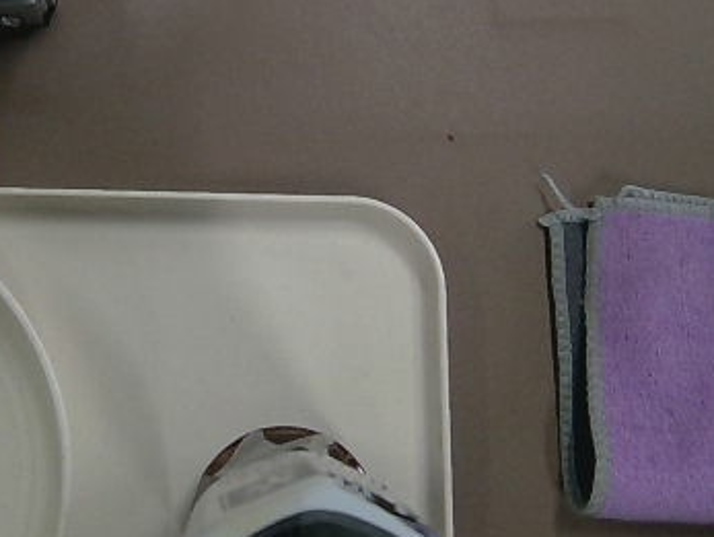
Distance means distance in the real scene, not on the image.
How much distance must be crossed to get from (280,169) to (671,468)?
0.174m

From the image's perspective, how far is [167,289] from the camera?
35.1 cm

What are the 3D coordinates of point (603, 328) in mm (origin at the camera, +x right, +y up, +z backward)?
(90, -21, -366)

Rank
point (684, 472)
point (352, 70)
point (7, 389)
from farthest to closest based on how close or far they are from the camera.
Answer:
1. point (352, 70)
2. point (684, 472)
3. point (7, 389)

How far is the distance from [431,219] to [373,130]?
0.041m

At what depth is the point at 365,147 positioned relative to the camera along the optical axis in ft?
1.223

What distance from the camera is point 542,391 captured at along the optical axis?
1.211 ft

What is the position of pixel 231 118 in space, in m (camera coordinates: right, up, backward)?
(-0.049, 0.059, -0.366)

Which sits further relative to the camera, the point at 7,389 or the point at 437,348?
the point at 437,348

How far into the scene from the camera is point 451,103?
381 millimetres

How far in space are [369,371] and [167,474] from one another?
0.269ft

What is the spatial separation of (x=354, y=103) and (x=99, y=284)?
122 mm

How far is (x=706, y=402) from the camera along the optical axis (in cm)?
36.2

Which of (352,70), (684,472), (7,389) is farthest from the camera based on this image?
(352,70)

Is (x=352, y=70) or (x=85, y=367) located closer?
(x=85, y=367)

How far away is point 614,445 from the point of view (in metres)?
0.350

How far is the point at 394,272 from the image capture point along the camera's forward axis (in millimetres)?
365

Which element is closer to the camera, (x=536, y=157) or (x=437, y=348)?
(x=437, y=348)

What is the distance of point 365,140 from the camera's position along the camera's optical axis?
0.373m

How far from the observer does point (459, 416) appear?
363 mm

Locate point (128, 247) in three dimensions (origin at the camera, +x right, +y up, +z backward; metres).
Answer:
(-0.085, 0.007, -0.351)

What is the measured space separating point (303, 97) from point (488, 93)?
7.4 cm

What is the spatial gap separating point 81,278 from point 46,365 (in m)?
0.043
